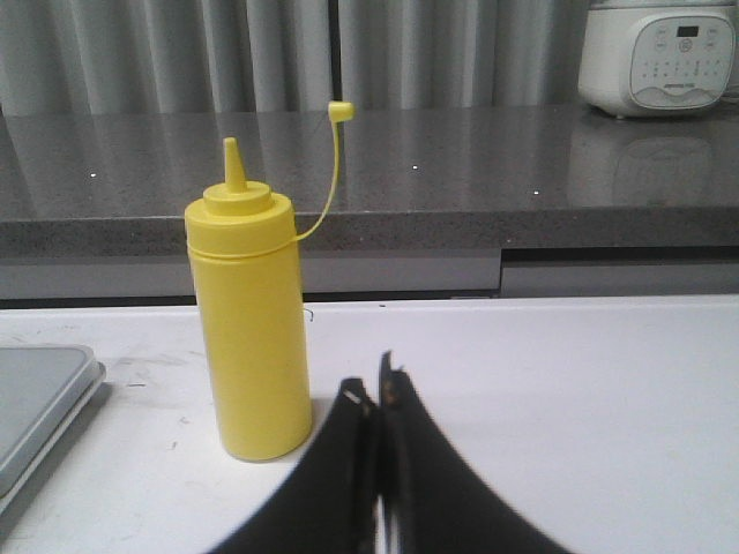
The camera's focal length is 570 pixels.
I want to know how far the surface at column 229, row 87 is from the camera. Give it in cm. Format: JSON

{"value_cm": 110.5}

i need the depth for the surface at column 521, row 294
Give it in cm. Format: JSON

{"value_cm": 57.5}

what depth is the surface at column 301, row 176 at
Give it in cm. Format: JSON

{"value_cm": 65.9}

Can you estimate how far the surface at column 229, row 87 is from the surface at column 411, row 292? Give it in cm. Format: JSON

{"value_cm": 71.5}

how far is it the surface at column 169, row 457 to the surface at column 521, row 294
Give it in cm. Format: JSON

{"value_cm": 36.2}

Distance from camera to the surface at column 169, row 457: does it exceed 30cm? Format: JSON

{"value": true}

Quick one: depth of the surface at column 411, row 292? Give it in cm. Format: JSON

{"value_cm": 57.9}

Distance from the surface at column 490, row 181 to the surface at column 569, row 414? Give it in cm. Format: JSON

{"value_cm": 28.3}

